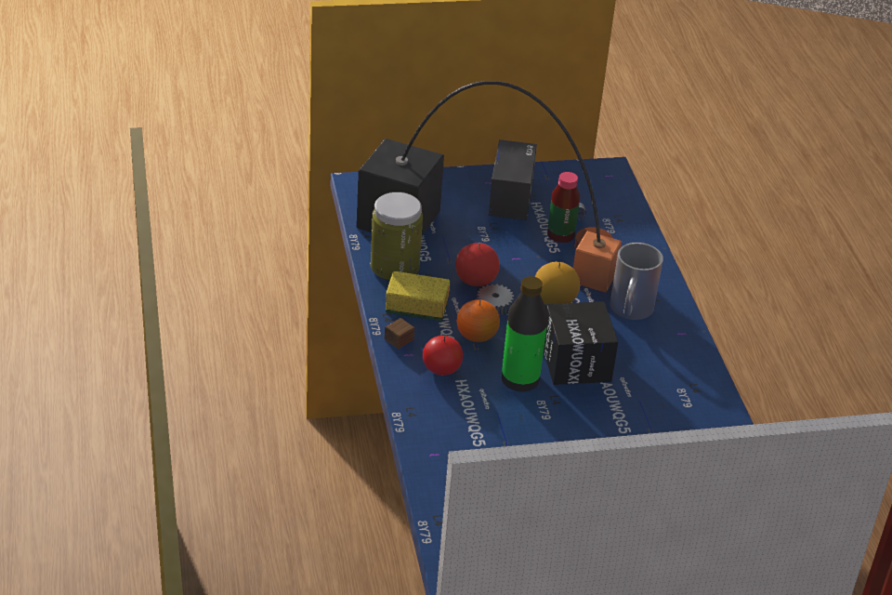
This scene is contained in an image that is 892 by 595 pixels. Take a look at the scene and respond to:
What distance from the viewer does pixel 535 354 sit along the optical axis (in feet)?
7.959

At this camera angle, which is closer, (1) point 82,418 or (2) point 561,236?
(2) point 561,236

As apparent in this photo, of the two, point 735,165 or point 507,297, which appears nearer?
point 507,297

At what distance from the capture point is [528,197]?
277.3 cm

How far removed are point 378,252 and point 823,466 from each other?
88.2 cm

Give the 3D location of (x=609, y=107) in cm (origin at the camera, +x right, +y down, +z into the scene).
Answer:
(44.8, -51.9, 454.6)

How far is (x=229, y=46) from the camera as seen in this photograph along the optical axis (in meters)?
4.670

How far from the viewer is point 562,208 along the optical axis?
2717mm

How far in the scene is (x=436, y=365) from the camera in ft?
8.044

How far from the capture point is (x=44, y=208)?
4027 mm

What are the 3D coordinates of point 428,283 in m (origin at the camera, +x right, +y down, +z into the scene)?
(-0.027, -0.022, 2.590)

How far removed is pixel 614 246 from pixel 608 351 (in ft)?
0.823

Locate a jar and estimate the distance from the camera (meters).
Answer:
(396, 235), 2.588 meters

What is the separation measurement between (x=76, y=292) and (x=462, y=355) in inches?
62.24

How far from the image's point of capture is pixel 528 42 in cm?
302.4

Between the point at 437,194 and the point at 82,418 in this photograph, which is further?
the point at 82,418

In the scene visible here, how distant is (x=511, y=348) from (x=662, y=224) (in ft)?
5.856

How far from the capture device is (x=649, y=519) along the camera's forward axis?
1.998 m
